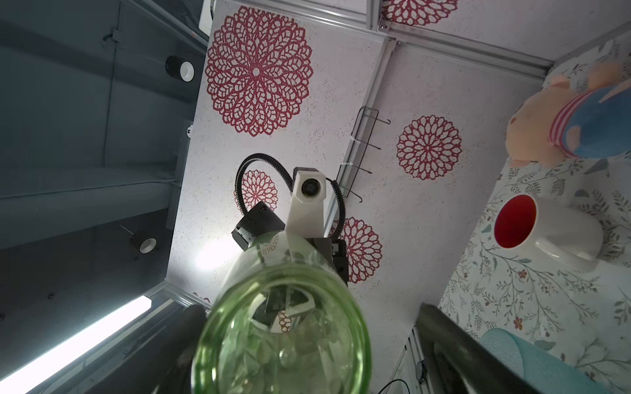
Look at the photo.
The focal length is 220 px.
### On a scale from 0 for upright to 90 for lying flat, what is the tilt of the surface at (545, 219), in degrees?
2

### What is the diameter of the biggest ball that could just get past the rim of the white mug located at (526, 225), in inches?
3.0

